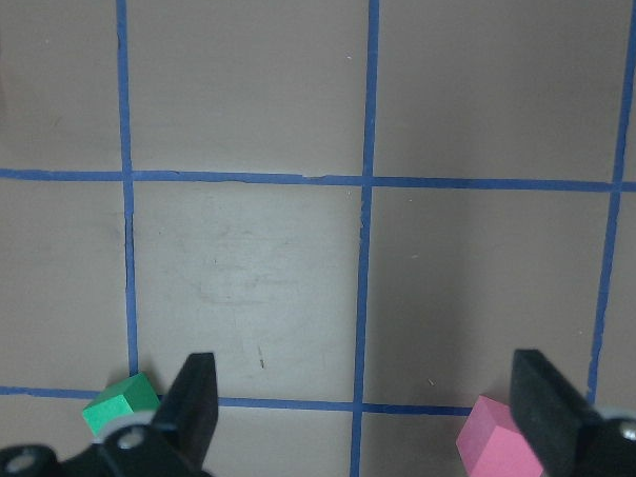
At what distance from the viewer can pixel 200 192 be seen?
49.2cm

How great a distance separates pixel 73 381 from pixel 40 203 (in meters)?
0.19

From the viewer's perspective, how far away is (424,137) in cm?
47.1

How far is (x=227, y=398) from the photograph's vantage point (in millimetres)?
526

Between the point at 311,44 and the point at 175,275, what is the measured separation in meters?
0.26

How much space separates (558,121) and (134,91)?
407 millimetres

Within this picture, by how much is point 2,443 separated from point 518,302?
0.58 m

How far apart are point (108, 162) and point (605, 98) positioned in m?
0.48

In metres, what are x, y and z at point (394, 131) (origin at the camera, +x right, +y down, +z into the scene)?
(0.073, -0.103, 0.472)

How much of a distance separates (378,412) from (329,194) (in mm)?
236

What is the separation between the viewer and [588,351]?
1.626 feet

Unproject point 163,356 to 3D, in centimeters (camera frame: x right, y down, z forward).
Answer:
(-16.3, 12.5, 52.3)

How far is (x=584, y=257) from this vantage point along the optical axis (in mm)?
481

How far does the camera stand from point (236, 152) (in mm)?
484

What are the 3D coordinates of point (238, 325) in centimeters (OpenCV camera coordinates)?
(-8.2, 9.1, 51.3)

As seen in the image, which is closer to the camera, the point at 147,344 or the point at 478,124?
the point at 478,124

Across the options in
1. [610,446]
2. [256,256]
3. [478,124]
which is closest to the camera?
[610,446]

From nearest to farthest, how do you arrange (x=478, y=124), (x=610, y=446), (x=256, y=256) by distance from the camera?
(x=610, y=446) < (x=478, y=124) < (x=256, y=256)

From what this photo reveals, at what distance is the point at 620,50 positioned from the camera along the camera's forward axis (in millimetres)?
449

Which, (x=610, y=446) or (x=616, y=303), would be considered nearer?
(x=610, y=446)

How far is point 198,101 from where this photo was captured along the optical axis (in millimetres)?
478

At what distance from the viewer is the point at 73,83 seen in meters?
0.48
